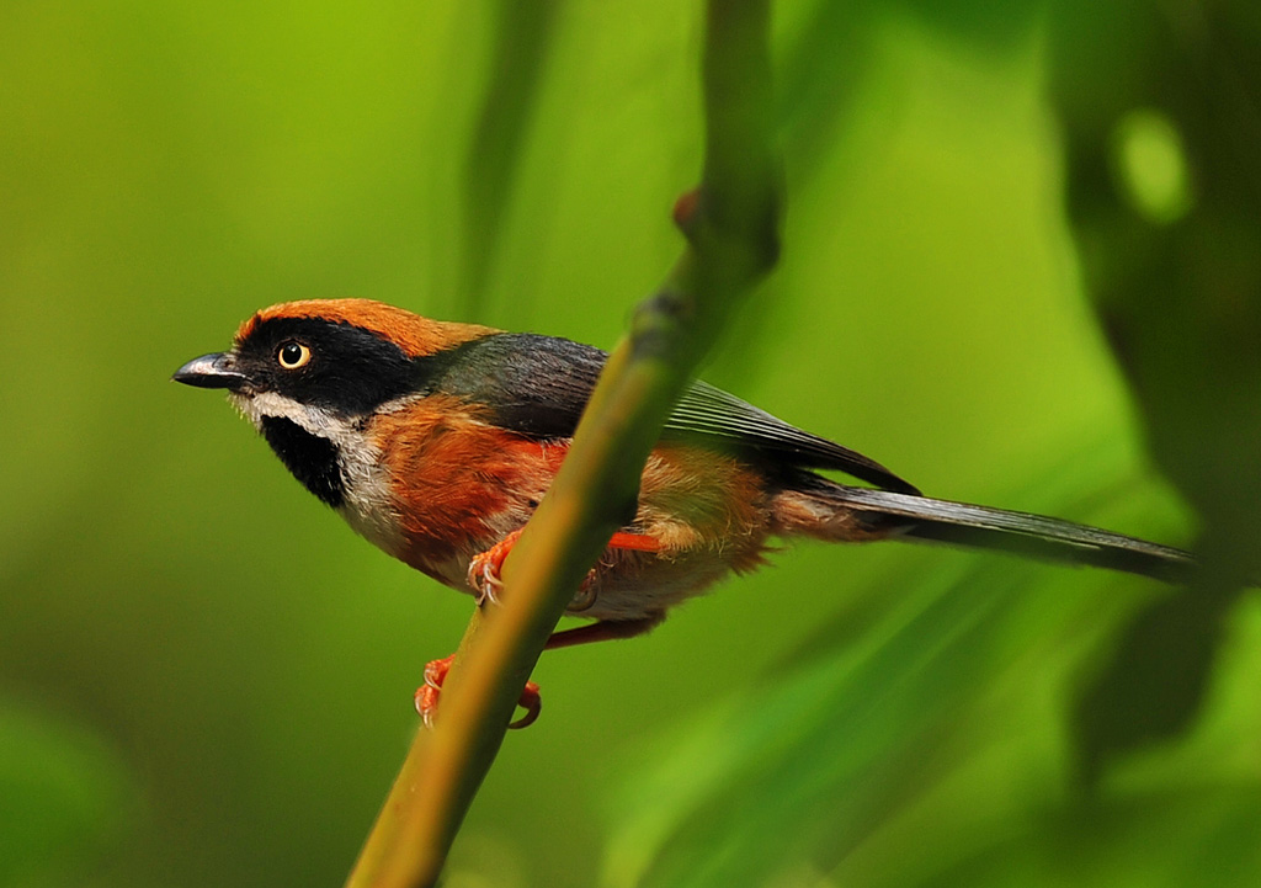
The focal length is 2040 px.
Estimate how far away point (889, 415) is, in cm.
24.0
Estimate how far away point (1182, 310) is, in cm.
11.0
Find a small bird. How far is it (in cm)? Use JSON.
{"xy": [514, 427], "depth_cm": 20.2}
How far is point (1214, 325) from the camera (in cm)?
10.9
